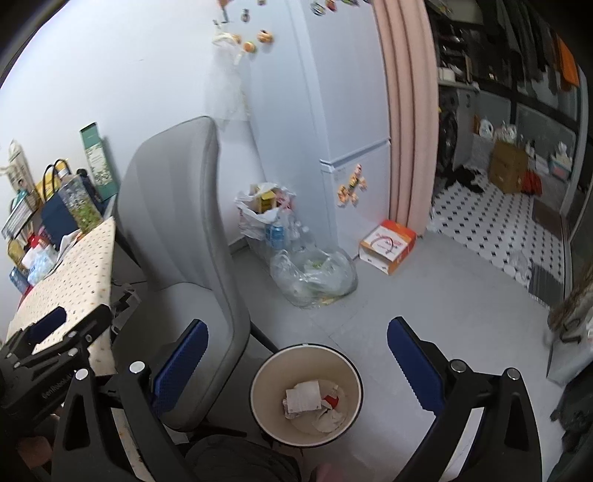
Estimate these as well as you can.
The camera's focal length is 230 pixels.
distant one of pixel [244, 368], pixel [234, 300]:
pixel [244, 368]
proximity winner pixel [375, 260] vs pixel [443, 222]:
pixel [375, 260]
deeper of pixel [325, 208] and pixel [221, 195]:
pixel [221, 195]
